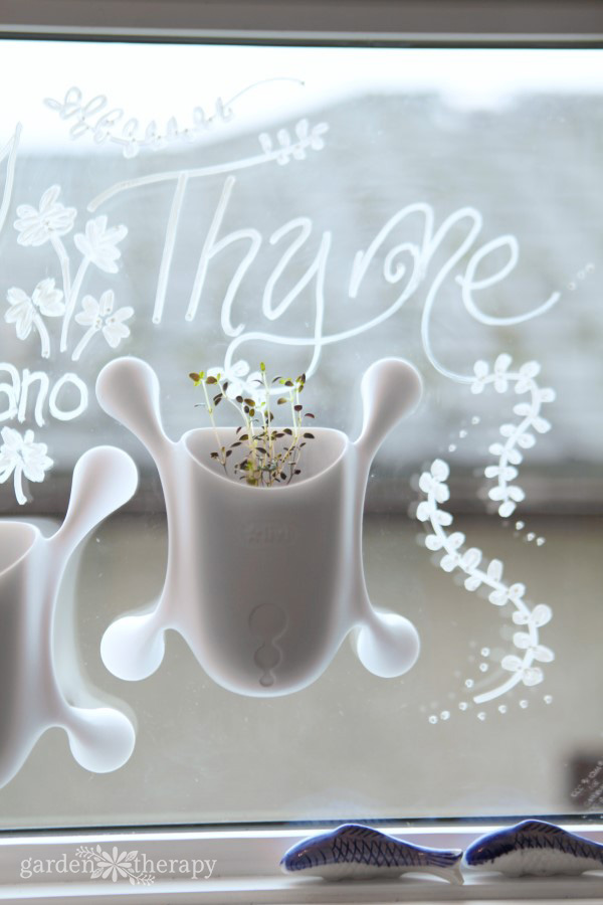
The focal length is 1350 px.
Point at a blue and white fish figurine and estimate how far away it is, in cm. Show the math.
Position in the image: (367, 856)
Edge pixels: (284, 854), (459, 862)
Apparent span = sqrt((459 - 284)^2 + (862 - 854)^2) = 175 px
Physical span: about 7.6 cm
Distance from the camera = focal length * physical span / apparent span = 1350 * 7.6 / 175 = 58.6 cm
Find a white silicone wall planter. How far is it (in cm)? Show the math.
Position in the image: (262, 548)
Edge pixels: (232, 430), (277, 693)
Apparent span = sqrt((277 - 232)^2 + (693 - 430)^2) = 267 px
Physical span: about 11.2 cm
Distance from the camera = focal length * physical span / apparent span = 1350 * 11.2 / 267 = 56.6 cm
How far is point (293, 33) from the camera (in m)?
0.606
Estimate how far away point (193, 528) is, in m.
0.567
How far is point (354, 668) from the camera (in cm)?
61.6
